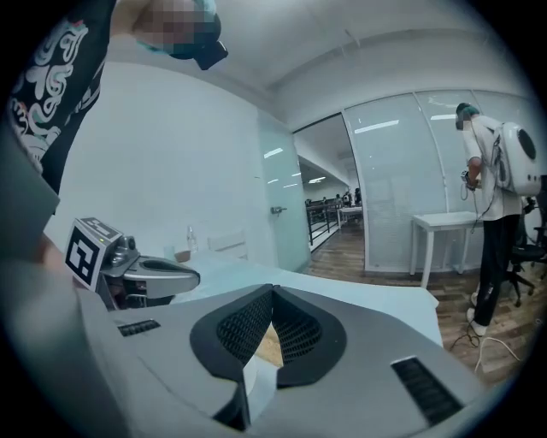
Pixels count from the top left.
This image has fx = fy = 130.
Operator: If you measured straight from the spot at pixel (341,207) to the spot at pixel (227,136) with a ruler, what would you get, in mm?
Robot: 3532 mm
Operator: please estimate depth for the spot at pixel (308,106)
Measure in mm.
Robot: 1701 mm
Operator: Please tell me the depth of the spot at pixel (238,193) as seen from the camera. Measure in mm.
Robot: 1192 mm
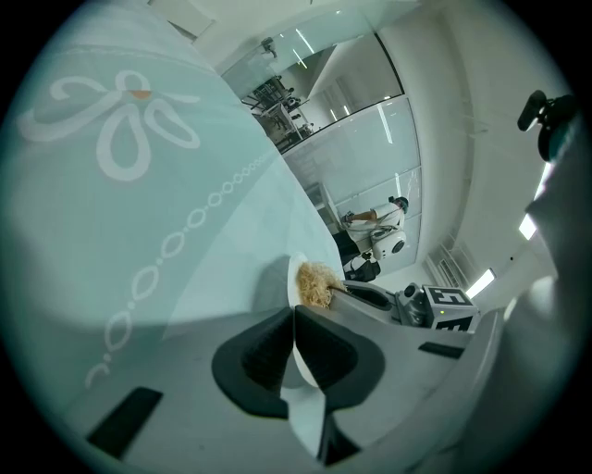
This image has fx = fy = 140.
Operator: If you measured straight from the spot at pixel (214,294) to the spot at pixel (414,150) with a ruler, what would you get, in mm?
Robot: 2628 mm
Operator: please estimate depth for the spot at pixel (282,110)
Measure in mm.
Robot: 3156 mm
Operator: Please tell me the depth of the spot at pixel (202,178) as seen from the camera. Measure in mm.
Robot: 102 mm
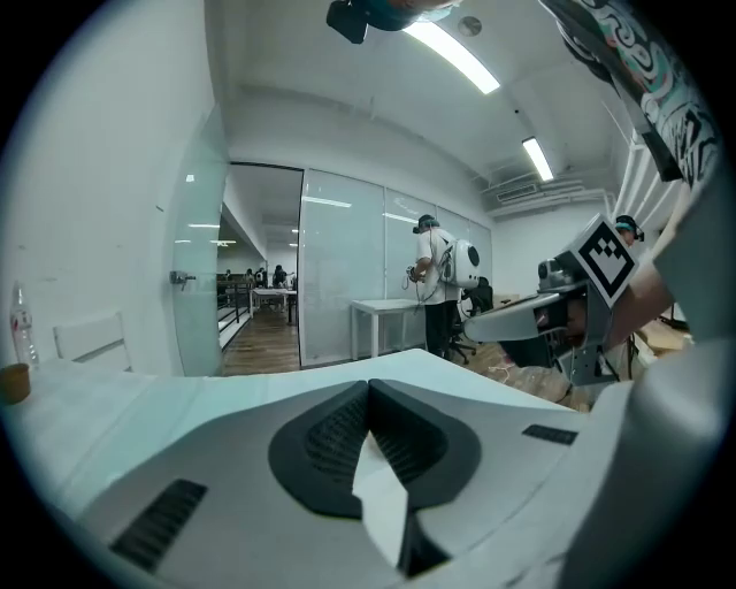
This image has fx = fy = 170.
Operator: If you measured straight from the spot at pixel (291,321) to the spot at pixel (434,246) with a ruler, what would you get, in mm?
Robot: 3341 mm
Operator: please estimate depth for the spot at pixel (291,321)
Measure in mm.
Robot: 3650 mm
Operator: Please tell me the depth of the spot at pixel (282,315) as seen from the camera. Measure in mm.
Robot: 4169 mm
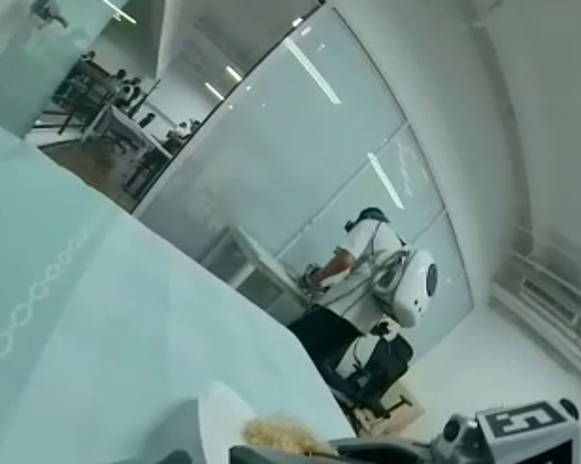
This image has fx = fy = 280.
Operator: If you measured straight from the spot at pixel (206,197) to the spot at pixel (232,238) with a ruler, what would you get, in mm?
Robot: 342 mm
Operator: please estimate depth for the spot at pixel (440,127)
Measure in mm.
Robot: 2568 mm
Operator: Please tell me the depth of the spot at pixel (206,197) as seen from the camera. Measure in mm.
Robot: 1938 mm
